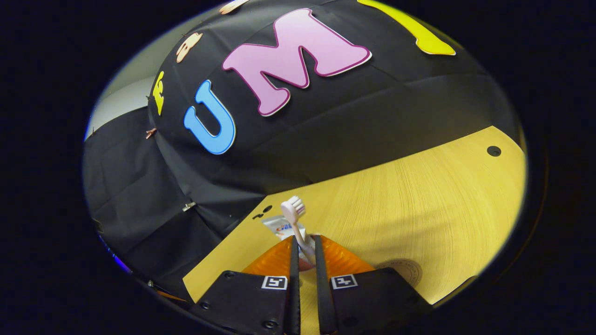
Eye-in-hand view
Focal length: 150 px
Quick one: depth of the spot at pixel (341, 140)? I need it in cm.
41.3 cm
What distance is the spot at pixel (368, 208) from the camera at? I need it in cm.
30.2 cm
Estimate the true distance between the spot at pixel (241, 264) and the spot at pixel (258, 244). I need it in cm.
8.8 cm
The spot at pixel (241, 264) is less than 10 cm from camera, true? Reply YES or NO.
NO
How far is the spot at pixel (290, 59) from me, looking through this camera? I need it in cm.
28.0 cm
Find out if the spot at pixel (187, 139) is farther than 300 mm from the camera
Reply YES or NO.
YES
